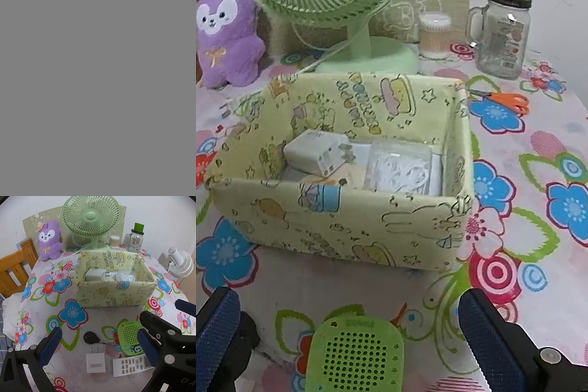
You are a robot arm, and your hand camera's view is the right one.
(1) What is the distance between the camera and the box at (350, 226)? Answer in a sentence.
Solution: The box at (350, 226) sits 21.3cm from the camera.
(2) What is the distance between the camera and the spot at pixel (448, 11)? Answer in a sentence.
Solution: The spot at pixel (448, 11) sits 50.5cm from the camera.
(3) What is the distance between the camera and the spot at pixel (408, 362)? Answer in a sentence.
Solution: The spot at pixel (408, 362) sits 21.4cm from the camera.
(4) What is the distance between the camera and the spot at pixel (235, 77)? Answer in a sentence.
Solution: The spot at pixel (235, 77) sits 46.3cm from the camera.
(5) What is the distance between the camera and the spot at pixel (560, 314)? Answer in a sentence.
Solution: The spot at pixel (560, 314) sits 23.0cm from the camera.
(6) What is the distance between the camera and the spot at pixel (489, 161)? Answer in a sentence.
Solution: The spot at pixel (489, 161) sits 34.4cm from the camera.
